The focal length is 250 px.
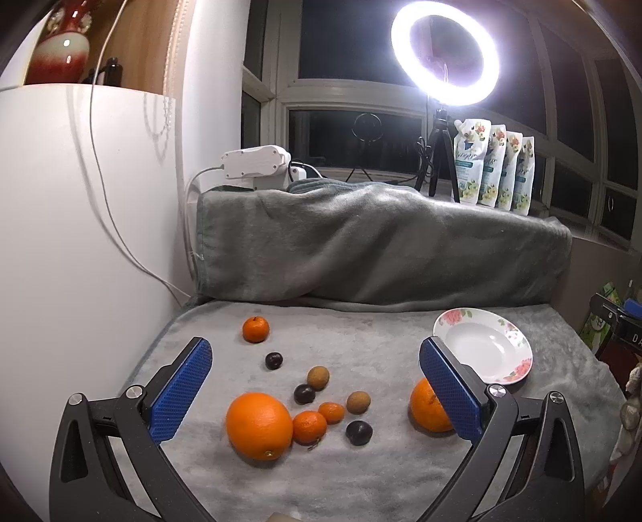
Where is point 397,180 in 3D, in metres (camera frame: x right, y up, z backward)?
(0.380, 0.409, -1.076)

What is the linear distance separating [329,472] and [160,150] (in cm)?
48.8

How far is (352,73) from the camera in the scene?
863mm

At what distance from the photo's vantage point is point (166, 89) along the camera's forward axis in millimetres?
283

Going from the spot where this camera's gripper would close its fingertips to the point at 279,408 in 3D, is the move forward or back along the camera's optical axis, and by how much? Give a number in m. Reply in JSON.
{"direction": "forward", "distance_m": 0.072}

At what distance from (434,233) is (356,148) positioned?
0.865m

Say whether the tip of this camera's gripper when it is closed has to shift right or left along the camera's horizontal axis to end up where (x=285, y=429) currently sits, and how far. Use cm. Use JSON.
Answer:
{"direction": "left", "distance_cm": 2.7}

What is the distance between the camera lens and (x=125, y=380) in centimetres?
24.3

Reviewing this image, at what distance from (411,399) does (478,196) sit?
55.1 cm

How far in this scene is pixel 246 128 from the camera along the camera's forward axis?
0.854 metres

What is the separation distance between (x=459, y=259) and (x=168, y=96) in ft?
1.950

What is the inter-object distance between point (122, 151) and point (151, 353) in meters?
0.298

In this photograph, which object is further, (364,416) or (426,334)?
(426,334)

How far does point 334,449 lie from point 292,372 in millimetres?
122

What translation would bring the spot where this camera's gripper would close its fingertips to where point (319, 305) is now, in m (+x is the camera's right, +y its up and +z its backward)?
(0.005, -0.035, -0.311)

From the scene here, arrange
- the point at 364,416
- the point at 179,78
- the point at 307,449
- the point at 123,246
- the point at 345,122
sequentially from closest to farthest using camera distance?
the point at 307,449 < the point at 364,416 < the point at 123,246 < the point at 179,78 < the point at 345,122

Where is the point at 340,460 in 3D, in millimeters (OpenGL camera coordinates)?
(24, -191, -187)

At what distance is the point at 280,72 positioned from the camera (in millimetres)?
867

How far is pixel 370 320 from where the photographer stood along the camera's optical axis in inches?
15.91

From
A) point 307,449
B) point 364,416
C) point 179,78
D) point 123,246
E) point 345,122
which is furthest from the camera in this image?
point 345,122

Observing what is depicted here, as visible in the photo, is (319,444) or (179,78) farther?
(179,78)

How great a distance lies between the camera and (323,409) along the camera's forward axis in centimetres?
23.4

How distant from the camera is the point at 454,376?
7.5 cm

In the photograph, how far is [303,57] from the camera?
2.756 ft

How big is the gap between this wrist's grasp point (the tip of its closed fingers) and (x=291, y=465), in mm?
167

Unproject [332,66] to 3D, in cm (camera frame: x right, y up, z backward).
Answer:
(7.4, 91.9, -85.2)

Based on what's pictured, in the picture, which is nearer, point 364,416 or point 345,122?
point 364,416
